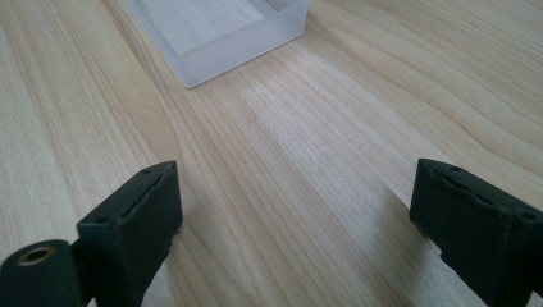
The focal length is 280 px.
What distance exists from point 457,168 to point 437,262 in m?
0.04

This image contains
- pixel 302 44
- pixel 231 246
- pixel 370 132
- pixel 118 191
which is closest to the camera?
pixel 118 191

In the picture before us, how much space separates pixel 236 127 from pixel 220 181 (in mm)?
25

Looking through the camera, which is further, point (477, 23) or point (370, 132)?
point (477, 23)

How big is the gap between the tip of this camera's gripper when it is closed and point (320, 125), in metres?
0.02

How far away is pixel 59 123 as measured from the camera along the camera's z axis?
11.9cm

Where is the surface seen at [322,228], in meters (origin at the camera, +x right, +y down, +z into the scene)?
(0.018, 0.026, 0.097)

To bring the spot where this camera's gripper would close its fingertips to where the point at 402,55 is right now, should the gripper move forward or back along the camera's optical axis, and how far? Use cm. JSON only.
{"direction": "forward", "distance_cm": 2.5}

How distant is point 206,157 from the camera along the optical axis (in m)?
0.11

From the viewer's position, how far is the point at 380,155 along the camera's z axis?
0.11 m

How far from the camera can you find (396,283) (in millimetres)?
88

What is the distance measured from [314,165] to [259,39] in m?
0.07

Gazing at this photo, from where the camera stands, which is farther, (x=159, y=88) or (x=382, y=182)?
(x=159, y=88)

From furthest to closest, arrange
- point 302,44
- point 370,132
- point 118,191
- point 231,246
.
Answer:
point 302,44 > point 370,132 > point 231,246 > point 118,191

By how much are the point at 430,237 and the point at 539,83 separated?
0.11 metres

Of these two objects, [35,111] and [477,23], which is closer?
[35,111]

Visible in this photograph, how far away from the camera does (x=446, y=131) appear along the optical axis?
4.57 inches

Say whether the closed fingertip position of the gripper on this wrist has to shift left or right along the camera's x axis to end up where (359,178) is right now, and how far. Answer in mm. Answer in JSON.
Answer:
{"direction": "right", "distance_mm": 25}

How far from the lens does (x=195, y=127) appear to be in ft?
0.39

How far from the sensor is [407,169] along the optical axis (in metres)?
0.11

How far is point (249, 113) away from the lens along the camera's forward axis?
121 mm

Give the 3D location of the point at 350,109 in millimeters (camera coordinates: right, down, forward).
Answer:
(35, -19, 122)

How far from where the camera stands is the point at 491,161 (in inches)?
4.30

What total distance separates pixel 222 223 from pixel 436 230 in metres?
0.07

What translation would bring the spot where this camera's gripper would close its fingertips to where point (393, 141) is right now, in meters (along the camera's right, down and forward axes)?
(0.041, -0.011, 0.001)

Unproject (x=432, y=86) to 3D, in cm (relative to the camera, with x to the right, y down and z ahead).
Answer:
(7.5, -3.1, 12.8)
